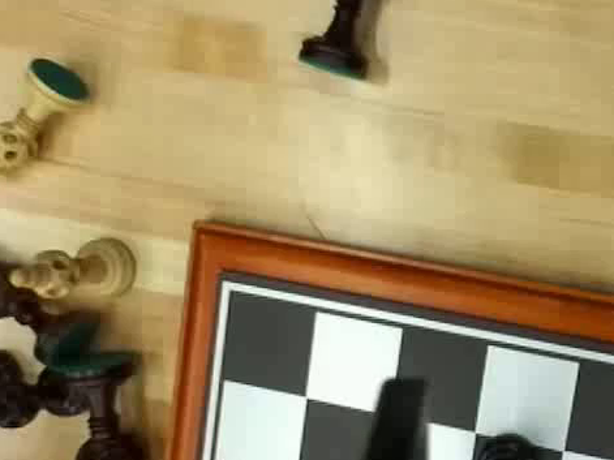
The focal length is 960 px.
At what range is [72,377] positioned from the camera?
466 millimetres

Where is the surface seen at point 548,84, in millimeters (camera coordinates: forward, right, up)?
(408, 103, 64)

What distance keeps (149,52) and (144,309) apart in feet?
0.39

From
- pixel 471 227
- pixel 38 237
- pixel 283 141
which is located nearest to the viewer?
pixel 471 227

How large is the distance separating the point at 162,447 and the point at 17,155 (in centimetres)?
15.1

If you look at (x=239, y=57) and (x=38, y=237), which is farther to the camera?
(x=38, y=237)

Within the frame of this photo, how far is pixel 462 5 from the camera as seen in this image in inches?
16.60

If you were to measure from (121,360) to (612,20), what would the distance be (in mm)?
270

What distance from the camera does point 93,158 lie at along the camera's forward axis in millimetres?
490

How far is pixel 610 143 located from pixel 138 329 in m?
0.24

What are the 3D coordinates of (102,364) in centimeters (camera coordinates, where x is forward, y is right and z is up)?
(46.8, -9.1, -6.3)

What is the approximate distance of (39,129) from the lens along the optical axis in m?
0.49

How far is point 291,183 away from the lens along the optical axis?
1.488 feet

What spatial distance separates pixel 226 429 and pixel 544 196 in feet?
0.60

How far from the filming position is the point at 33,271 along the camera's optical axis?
1.549 feet

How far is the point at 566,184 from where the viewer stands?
1.333ft

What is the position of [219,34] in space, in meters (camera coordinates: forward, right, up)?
(0.464, -0.037, 0.088)

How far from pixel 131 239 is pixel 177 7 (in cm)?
11.0

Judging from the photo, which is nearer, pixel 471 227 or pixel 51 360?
pixel 471 227

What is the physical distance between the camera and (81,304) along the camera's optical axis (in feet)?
1.61

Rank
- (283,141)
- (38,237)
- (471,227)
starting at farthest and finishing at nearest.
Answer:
(38,237) > (283,141) > (471,227)

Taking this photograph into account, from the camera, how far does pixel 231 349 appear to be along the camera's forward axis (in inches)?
17.86
